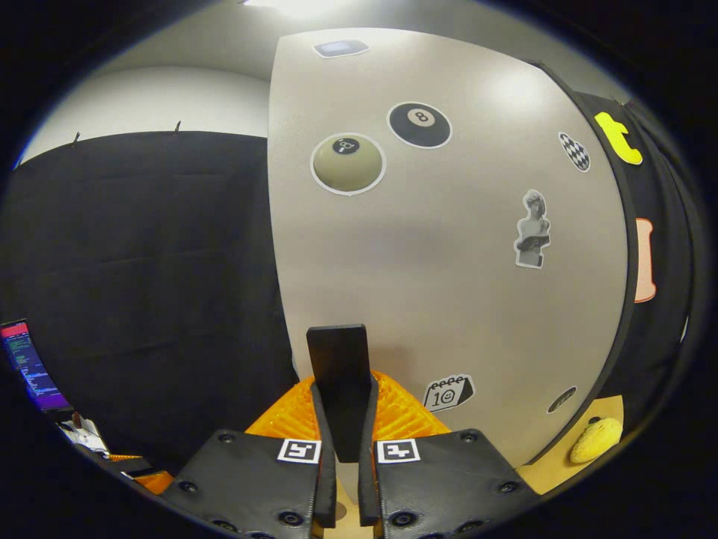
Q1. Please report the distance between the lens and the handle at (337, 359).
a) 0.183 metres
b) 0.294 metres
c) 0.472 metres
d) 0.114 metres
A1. d

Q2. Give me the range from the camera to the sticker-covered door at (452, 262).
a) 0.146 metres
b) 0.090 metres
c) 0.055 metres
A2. a

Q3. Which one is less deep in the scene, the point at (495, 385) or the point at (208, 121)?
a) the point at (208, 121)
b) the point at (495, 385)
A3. b

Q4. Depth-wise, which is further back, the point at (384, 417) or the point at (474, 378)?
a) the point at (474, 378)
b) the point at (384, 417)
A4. a

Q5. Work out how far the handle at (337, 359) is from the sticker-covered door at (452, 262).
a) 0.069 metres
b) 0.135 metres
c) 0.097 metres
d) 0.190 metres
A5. c

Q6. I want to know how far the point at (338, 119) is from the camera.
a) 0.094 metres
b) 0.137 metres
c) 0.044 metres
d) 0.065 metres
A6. b

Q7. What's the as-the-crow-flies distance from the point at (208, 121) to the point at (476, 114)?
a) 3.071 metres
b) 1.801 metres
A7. b

